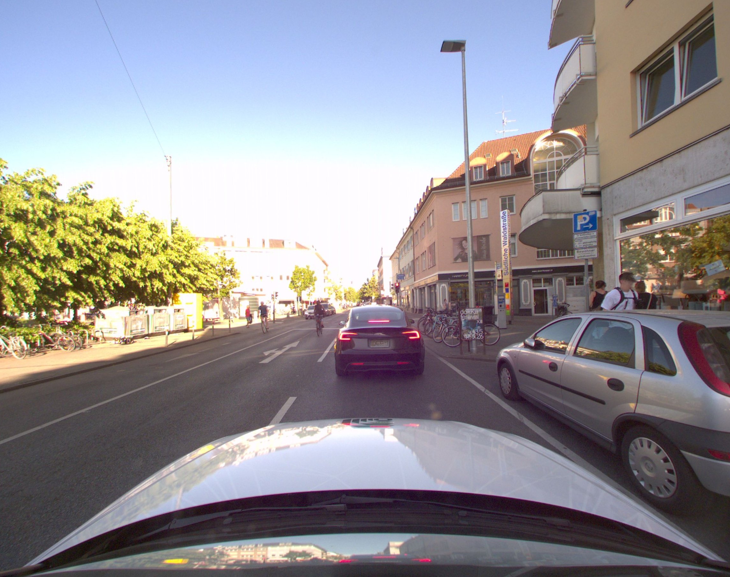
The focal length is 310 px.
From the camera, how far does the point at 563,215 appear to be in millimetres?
8825

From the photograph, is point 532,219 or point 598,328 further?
point 532,219

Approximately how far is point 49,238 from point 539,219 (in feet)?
55.9

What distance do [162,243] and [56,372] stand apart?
37.2 feet

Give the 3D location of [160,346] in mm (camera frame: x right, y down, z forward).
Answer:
(-8759, 2437, 13088)

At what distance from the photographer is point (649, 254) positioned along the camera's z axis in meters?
8.31

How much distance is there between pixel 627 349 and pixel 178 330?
20.2 metres

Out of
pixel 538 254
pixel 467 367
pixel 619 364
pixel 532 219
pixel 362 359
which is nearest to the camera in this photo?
pixel 619 364

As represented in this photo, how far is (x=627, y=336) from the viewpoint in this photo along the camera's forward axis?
2650 mm

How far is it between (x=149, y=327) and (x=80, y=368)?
7.77 meters

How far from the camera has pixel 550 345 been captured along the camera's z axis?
3.77 metres

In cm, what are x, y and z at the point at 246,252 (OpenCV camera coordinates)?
(-3034, -902, 7950)

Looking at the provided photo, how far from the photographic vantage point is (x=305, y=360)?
825cm

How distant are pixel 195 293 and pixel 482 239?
22126 mm

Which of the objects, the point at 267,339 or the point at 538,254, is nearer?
the point at 267,339

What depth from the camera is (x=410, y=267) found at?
42.9 metres

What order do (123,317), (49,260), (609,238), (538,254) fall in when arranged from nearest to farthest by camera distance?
1. (609,238)
2. (49,260)
3. (123,317)
4. (538,254)

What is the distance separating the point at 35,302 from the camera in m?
11.2

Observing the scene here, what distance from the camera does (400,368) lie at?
18.7ft

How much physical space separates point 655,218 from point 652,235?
0.45m

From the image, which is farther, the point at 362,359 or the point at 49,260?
the point at 49,260

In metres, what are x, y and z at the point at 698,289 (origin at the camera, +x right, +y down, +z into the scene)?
(7.02, 0.04, 6.58)

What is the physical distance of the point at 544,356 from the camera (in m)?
3.68
